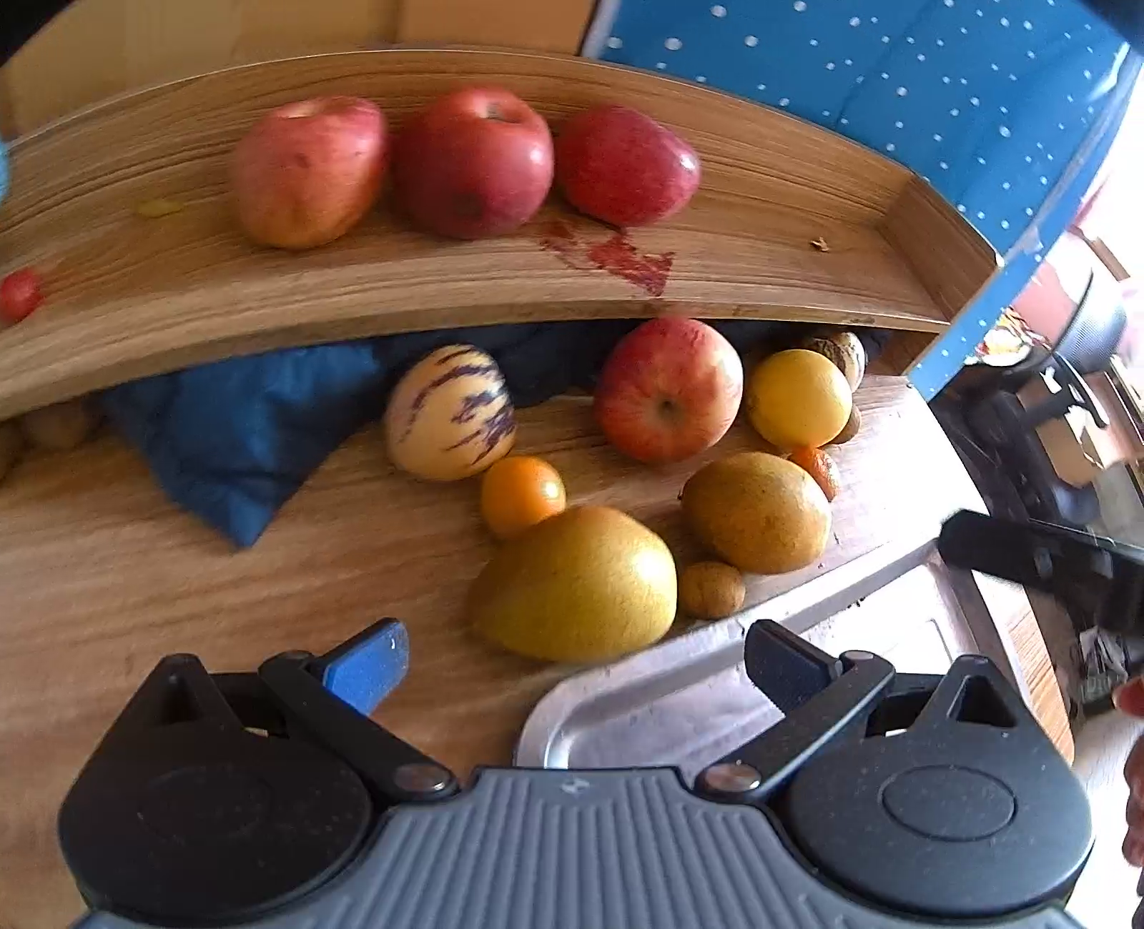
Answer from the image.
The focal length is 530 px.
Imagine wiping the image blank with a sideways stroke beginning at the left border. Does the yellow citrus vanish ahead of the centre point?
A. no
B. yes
A

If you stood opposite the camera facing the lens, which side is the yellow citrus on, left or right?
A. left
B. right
A

